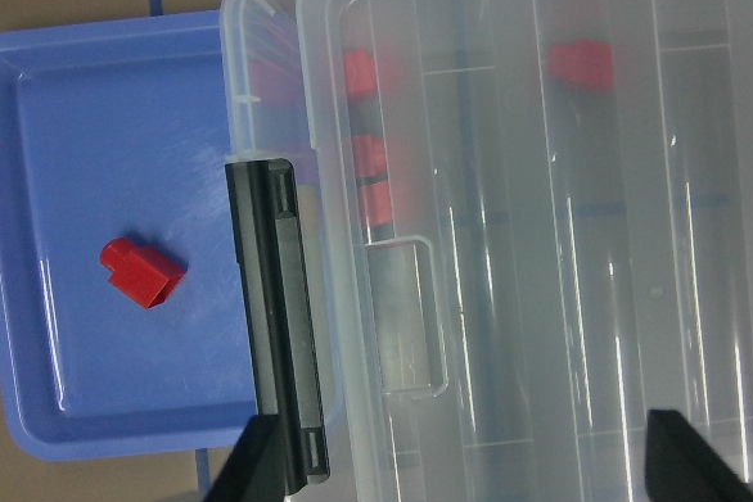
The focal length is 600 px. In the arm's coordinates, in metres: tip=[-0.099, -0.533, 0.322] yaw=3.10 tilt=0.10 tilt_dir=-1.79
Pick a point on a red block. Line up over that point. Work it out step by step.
Red block: pixel (144, 274)
Where the gripper would land: (427, 276)
Gap right in the image ≈ -0.215 m
Gap up in the image ≈ 0.011 m
Image right, in the arm's axes = (cos(yaw), sin(yaw)) = (cos(3.10), sin(3.10)) = (-0.999, 0.042)
Image up, in the arm's axes = (-sin(yaw), cos(yaw)) = (-0.042, -0.999)
Move = gap right · image right + gap up · image up = -0.215 · (-0.999, 0.042) + 0.011 · (-0.042, -0.999) = (0.214, -0.020) m
Target = tip + move = (-0.099, -0.533) + (0.214, -0.020) = (0.115, -0.553) m
Length of the move = √(0.214² + (-0.020)²) = 0.215 m
Lined up to begin with (within 0.02 m)? 0.215 ≥ 0.02, so no
